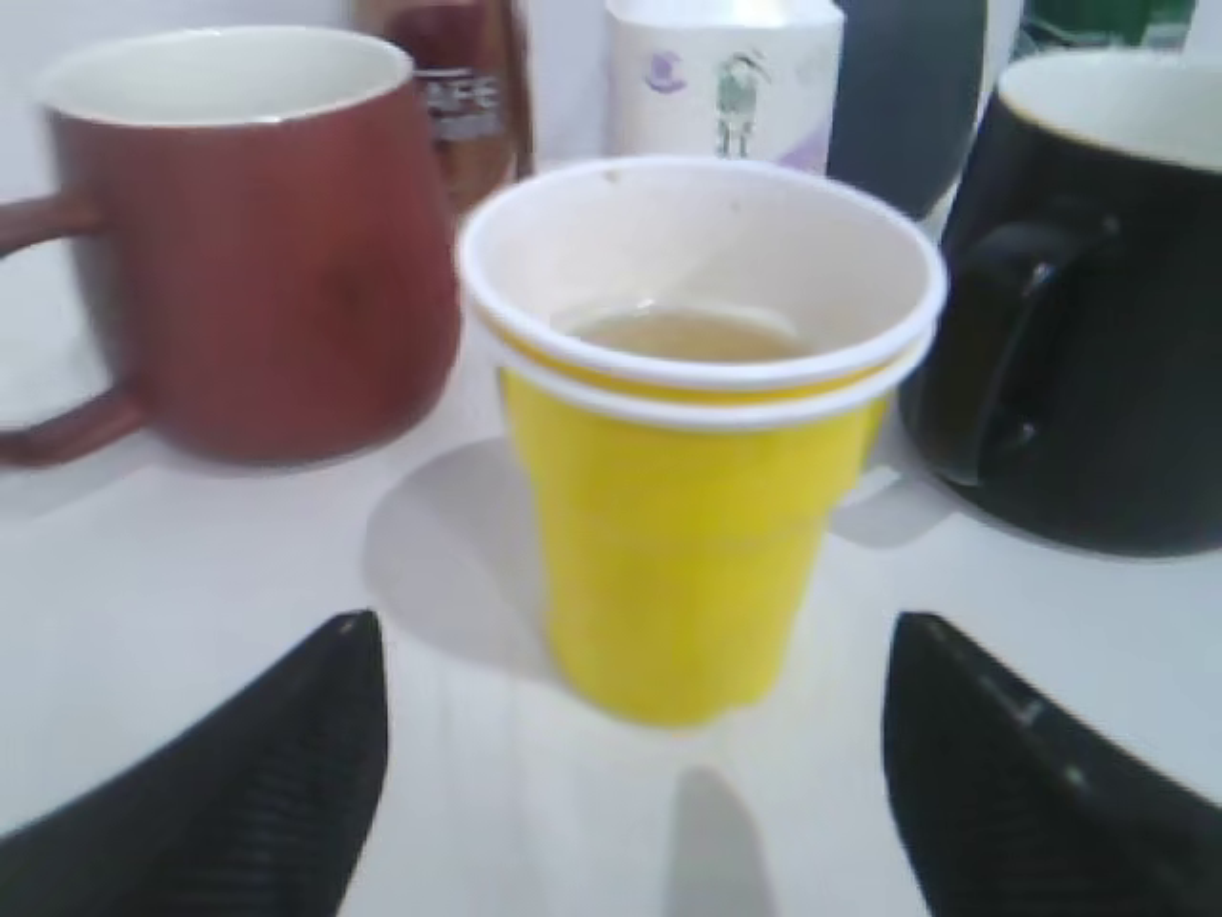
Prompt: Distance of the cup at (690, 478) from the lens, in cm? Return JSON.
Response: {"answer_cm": 12.6}

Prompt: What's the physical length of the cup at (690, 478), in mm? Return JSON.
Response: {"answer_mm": 84}

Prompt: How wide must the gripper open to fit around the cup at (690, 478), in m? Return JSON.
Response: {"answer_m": 0.056}

